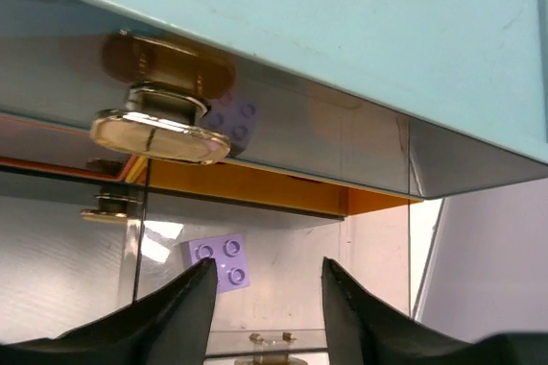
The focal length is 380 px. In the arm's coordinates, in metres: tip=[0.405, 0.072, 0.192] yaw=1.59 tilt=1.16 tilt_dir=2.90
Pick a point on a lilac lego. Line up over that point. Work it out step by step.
Lilac lego: pixel (225, 249)
Spot straight below the gripper: (168, 284)
Error right in the picture ≈ 0.006 m
Error up in the picture ≈ 0.016 m
Picture right, in the arm's axes = (cos(yaw), sin(yaw)) = (cos(1.59), sin(1.59)) = (-0.019, 1.000)
Picture up, in the arm's axes = (-sin(yaw), cos(yaw)) = (-1.000, -0.019)
Move = error right × picture right + error up × picture up = 0.006 × (-0.019, 1.000) + 0.016 × (-1.000, -0.019) = (-0.016, 0.006) m
Target = tip + move = (0.405, 0.072) + (-0.016, 0.006) = (0.389, 0.078) m
Distance to move = √((-0.016)² + 0.006²) = 0.017 m
Lined up before the move (within 0.02 m)? 0.017 < 0.02, so yes
